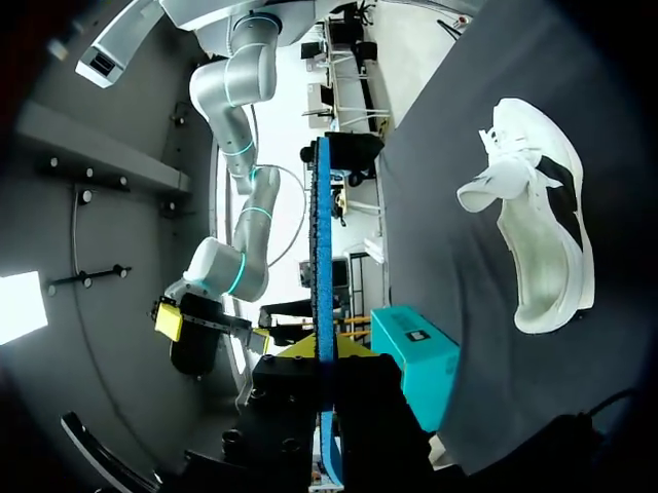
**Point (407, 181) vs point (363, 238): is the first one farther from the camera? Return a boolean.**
False

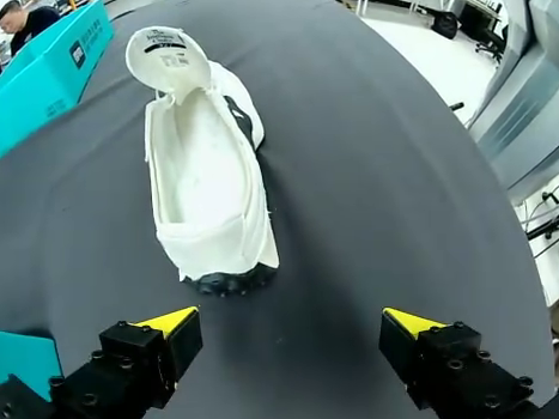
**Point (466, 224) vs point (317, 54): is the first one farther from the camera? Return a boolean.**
False

